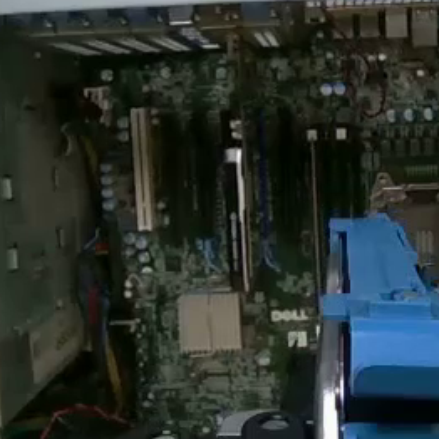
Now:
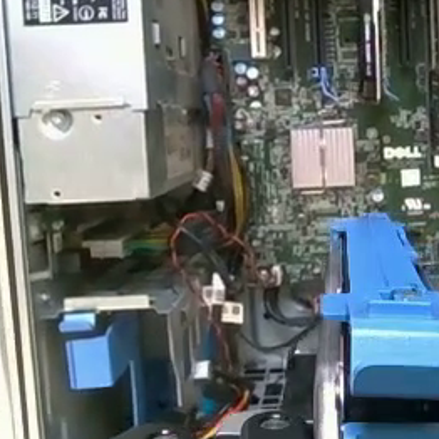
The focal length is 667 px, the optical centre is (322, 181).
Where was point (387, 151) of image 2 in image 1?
[275, 314]
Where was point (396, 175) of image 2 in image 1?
[283, 337]
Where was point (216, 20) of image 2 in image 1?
[106, 193]
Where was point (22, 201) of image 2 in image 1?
out of view
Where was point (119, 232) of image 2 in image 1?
out of view
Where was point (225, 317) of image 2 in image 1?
out of view
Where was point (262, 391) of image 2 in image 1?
out of view
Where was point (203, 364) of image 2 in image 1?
out of view
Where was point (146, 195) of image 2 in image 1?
out of view
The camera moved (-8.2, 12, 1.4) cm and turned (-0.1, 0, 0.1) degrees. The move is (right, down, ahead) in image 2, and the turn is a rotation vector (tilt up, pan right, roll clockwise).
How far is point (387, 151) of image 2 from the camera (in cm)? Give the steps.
Match in image 1: (275, 314)
Lens distortion: small
With the camera's turn undone = (275, 314) rotated by (0.1, 0, -0.1) degrees = (275, 313)
Shift in y = 313 - 151 = 162 px
Pixels from centre = 313 - 181 = 132 px
Depth = (focal length * move down - pixels from centre * move ahead) / shift = (667 * 12 - 132 * 1.4) / 162 = (8004 - 184.8) / 162 = 7819.2 / 162 = 48.3 cm
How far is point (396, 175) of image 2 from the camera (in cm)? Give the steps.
Match in image 1: (283, 337)
Lens distortion: small
With the camera's turn undone = (283, 337) rotated by (0.1, 0, -0.1) degrees = (283, 336)
Shift in y = 336 - 175 = 161 px
Pixels from centre = 336 - 181 = 155 px
Depth = (focal length * move down - pixels from centre * move ahead) / shift = (667 * 12 - 155 * 1.4) / 161 = (8004 - 217) / 161 = 7787 / 161 = 48.4 cm
